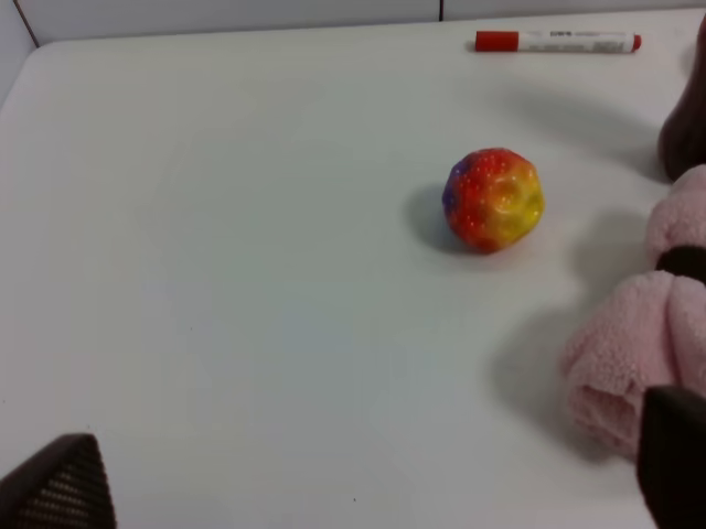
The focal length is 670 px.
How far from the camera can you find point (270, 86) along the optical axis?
61.2cm

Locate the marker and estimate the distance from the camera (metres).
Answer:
(557, 42), 0.613 metres

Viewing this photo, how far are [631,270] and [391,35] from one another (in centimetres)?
33.8

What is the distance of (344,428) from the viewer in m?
0.384

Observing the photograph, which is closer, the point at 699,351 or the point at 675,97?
the point at 699,351

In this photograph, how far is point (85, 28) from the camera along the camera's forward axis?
0.659 meters

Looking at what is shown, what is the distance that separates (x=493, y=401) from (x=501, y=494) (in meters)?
0.054

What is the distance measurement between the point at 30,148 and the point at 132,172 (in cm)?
10.1

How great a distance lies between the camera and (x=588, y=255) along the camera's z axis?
0.461 m

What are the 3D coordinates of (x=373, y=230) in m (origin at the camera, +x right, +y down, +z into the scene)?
(0.015, -0.020, 0.485)

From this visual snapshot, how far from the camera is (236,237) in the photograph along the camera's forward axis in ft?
1.602

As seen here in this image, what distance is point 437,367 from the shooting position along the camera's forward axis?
40.7 cm

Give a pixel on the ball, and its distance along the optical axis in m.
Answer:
(493, 198), 0.430 m

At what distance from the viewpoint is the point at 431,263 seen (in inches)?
18.20

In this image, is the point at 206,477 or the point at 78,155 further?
the point at 78,155

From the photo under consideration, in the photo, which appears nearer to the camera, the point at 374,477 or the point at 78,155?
the point at 374,477

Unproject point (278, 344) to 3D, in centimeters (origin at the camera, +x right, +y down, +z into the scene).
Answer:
(-4.7, 5.5, 42.4)

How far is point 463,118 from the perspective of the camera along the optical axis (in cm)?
56.6

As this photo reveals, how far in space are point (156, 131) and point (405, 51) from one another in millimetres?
243
